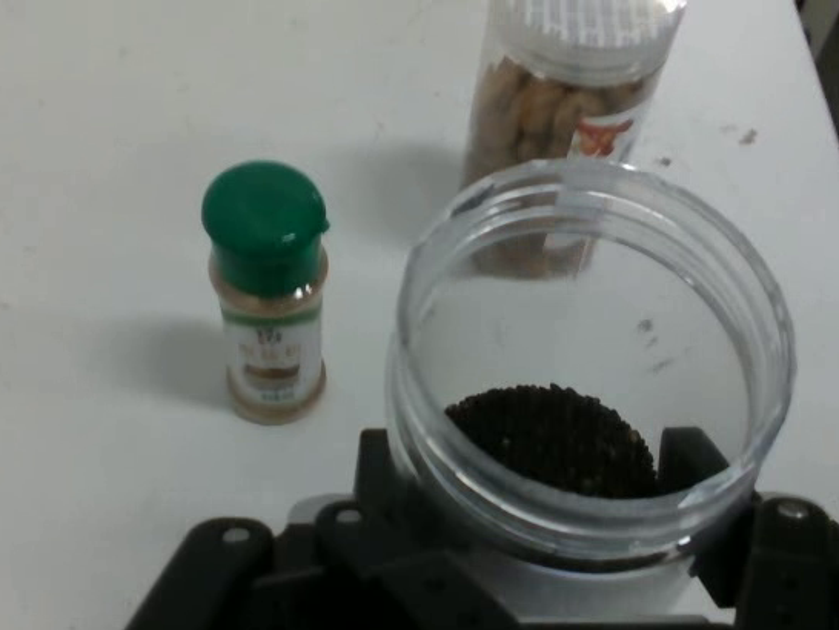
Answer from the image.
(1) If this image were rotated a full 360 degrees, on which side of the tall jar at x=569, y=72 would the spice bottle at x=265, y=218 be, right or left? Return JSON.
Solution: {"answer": "left"}
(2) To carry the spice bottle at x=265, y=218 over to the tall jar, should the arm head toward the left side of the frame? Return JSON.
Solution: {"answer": "no"}
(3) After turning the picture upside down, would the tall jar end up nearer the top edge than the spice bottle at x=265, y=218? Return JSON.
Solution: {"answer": "no"}
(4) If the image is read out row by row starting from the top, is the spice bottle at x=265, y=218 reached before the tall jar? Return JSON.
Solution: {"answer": "no"}
